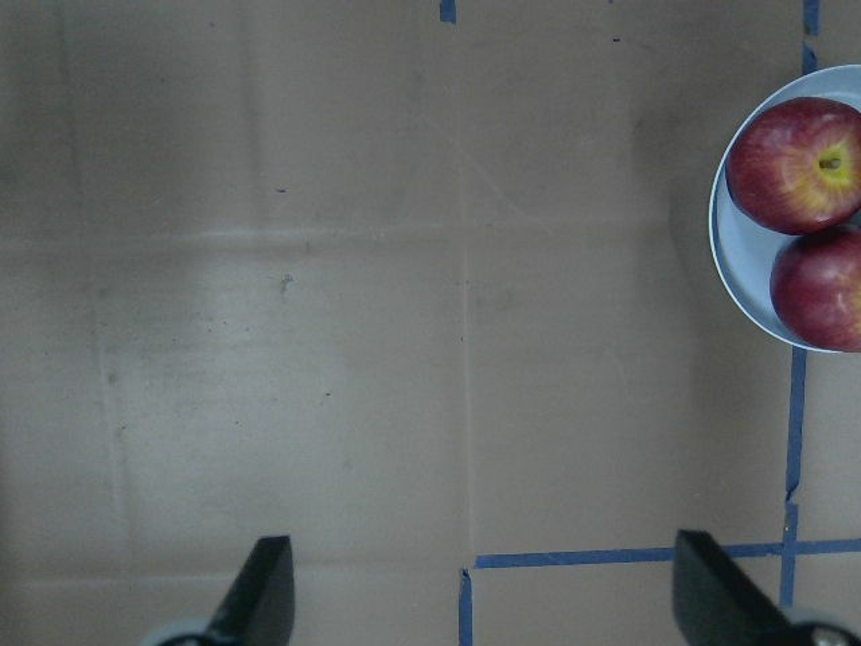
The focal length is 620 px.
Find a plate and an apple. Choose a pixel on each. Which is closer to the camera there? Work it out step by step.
Plate: pixel (745, 248), depth: about 41.1 cm
Apple: pixel (794, 164), depth: about 34.6 cm
Depths: 34.6 < 41.1
Closer: apple
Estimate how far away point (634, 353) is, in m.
0.43
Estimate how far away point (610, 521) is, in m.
0.45
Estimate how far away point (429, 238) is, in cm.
41.7
